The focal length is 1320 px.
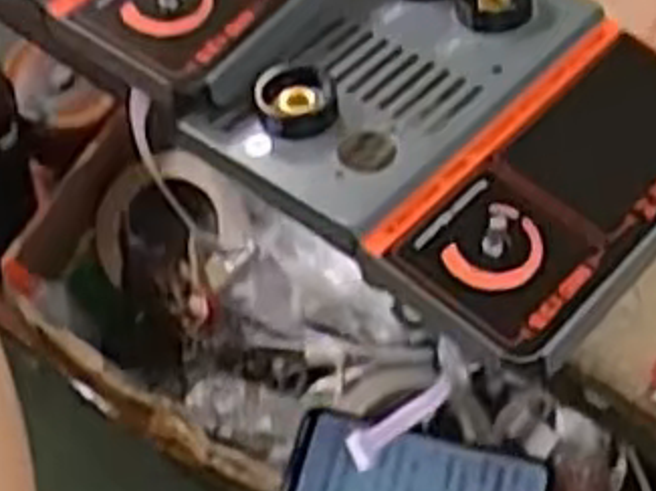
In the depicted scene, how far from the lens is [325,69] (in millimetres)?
513

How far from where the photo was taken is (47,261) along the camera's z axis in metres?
0.91

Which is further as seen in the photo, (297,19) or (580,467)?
(580,467)

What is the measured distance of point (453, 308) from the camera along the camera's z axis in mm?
463

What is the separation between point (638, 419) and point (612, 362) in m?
0.03

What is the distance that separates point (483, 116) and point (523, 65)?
0.03 metres

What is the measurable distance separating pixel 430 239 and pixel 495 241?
23 mm

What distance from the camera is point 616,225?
0.47 metres

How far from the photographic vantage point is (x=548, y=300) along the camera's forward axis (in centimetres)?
45.6

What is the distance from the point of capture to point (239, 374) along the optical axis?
0.93 metres

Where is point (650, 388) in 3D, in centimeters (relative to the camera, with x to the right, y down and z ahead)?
(11.8, 5.2, 48.4)

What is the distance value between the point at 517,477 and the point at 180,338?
0.26 m

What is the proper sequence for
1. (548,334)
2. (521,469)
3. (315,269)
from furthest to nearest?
(315,269), (521,469), (548,334)

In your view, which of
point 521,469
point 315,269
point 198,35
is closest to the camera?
point 198,35

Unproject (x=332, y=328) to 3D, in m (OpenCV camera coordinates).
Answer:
(0.003, 0.056, 0.909)

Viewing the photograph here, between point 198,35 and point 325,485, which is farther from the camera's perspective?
point 325,485

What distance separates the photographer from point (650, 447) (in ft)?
1.65

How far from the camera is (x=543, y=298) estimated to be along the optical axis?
0.46m

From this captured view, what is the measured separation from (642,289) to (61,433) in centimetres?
73.3

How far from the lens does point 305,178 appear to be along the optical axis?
485 millimetres

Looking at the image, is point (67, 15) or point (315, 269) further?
point (315, 269)

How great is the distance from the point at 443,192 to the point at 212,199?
0.48m

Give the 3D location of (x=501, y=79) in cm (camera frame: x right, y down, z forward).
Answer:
(6.8, -6.5, 51.1)
